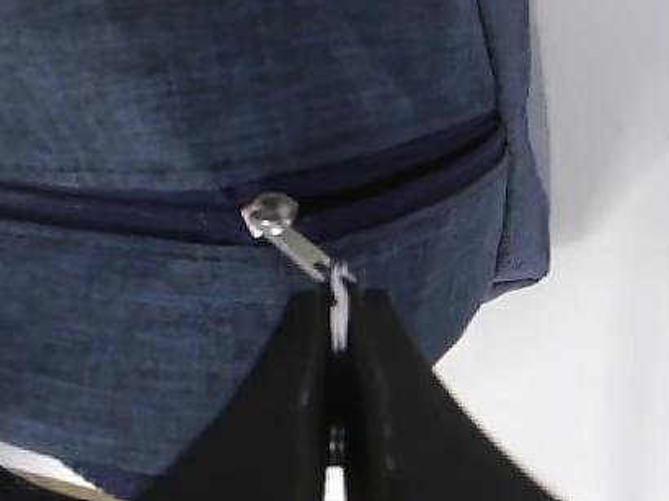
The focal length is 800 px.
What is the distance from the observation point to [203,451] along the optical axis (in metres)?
0.079

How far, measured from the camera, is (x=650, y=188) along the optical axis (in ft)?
0.991

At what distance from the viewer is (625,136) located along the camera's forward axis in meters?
0.301

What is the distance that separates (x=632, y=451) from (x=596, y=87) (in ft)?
0.473

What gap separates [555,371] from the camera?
1.078 feet

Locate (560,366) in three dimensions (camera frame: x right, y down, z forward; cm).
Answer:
(9.1, 4.6, 32.8)

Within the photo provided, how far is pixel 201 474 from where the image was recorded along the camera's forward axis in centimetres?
7.5

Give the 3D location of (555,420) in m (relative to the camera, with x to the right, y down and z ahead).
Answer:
(0.090, 0.068, 0.333)

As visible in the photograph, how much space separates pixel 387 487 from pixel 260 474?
1.2 centimetres

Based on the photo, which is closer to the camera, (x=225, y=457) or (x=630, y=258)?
(x=225, y=457)

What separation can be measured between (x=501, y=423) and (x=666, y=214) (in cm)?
10.8

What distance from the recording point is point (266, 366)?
0.311 ft

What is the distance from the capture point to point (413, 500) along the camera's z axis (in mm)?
71

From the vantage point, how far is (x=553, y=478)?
33.9 centimetres

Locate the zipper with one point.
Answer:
(144, 206)
